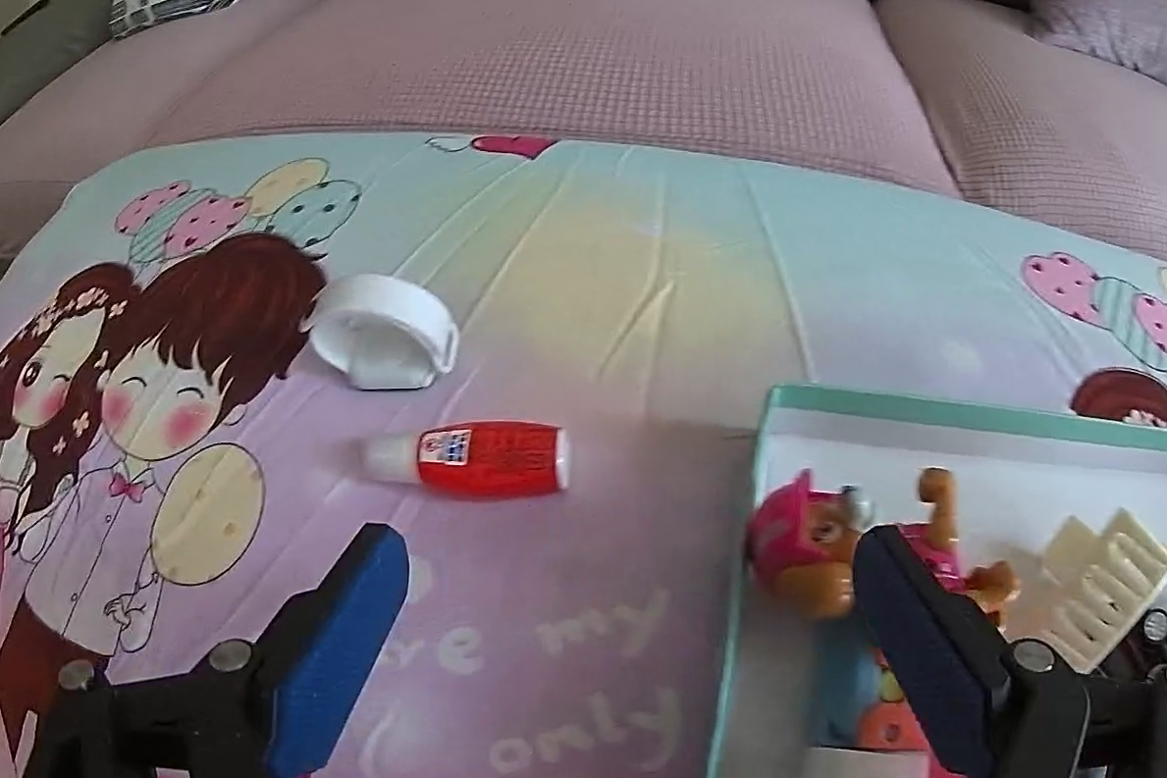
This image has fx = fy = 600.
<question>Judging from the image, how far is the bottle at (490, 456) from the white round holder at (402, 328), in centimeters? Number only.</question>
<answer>6.0</answer>
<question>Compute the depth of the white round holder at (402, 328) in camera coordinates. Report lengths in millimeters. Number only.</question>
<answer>214</answer>
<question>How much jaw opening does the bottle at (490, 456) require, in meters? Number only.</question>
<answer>0.025</answer>
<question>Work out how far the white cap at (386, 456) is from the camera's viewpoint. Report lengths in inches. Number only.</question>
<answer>8.1</answer>
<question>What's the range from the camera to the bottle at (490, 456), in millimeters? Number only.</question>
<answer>200</answer>
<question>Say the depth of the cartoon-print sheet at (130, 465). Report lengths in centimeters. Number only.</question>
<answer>21.2</answer>
